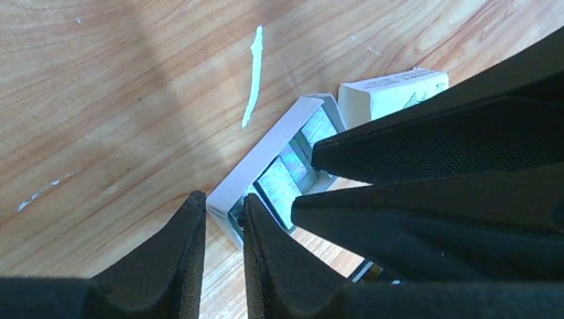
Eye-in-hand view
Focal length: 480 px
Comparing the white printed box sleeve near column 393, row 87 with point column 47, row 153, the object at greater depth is the white printed box sleeve near column 393, row 87.
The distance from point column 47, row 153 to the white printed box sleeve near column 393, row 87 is 12.9 centimeters.
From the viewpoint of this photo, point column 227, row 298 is 17.3 centimeters away.
